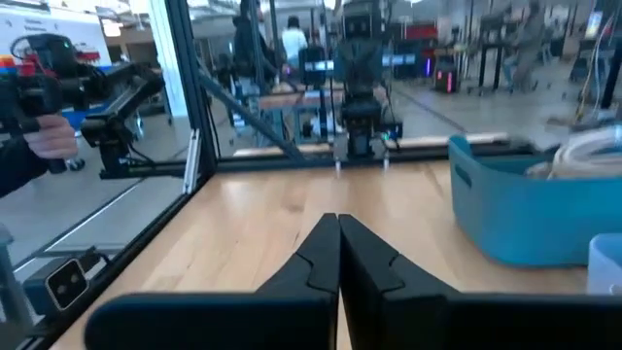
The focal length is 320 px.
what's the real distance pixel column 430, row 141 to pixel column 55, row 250 2.410 m
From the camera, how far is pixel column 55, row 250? 2.054 m
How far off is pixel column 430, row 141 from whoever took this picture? 0.805 m
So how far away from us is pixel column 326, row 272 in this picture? 0.066 m
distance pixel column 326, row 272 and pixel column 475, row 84 5.487 m
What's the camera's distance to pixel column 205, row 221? 0.538 m
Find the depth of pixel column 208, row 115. 0.723 m
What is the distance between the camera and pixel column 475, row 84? 4.750 m
